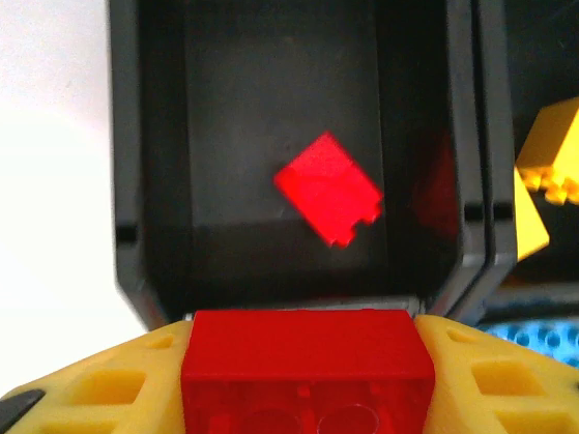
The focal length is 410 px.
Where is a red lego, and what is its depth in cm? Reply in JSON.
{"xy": [307, 379], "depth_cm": 6.8}
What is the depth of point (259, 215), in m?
0.205
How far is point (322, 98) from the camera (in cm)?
20.9
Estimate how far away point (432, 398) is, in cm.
7.5
